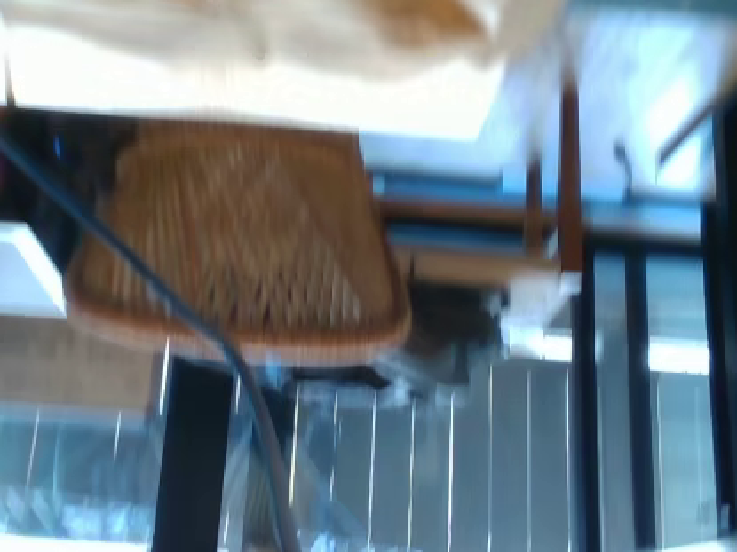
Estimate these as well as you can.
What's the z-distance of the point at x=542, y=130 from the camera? 226.8 cm.
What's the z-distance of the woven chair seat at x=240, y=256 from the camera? 148.9 cm.
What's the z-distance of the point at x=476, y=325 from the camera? 203.6 cm.
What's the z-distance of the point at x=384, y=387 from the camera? 214.6 cm.
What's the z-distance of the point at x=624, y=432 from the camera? 276.5 cm.
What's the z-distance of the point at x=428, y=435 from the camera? 331.3 cm.
